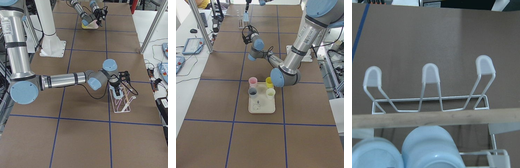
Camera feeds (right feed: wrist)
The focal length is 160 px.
What's the depth to the wooden dowel seen at (419, 117)? Round it. Don't use digits.
Six inches
In three-dimensional space, how far apart are the surface at (436, 55) and the wooden dowel seen at (419, 117)? Round it. Don't use digits.
Nine inches
What's the spatial distance between the surface at (426, 49) and the surface at (515, 27)? Round it. Don't use digits.
Nine inches
Which one's further back, the surface at (382, 106) or the surface at (426, 49)?
The surface at (426, 49)
How far does the camera sit from the surface at (357, 90)? Round it. Don't use digits.
Thirteen inches
